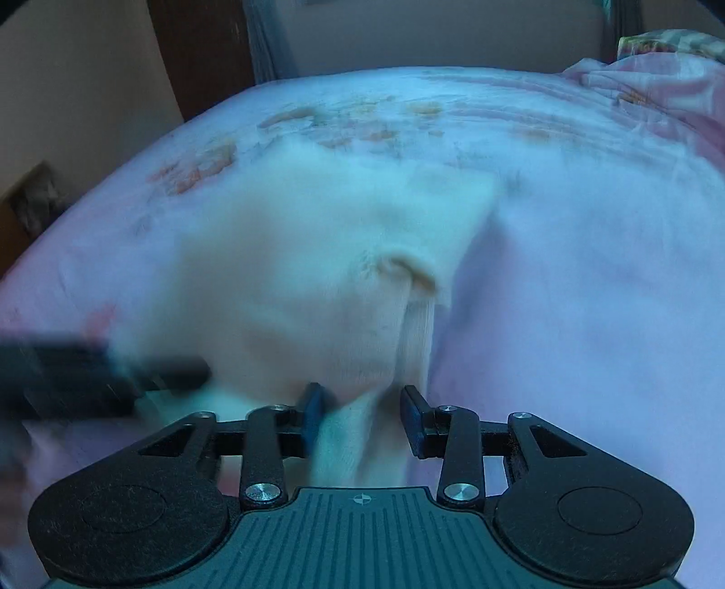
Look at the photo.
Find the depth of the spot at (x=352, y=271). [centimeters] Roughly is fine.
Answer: I'd say 15 cm.
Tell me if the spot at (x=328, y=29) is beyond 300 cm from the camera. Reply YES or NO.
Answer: NO.
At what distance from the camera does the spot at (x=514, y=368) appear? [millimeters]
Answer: It's roughly 141 mm from the lens.
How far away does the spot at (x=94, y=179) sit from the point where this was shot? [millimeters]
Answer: Approximately 1659 mm.
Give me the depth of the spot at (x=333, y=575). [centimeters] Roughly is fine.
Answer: I'd estimate 4 cm.
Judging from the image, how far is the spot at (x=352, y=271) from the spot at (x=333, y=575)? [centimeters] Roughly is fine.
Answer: About 12 cm, straight-line.
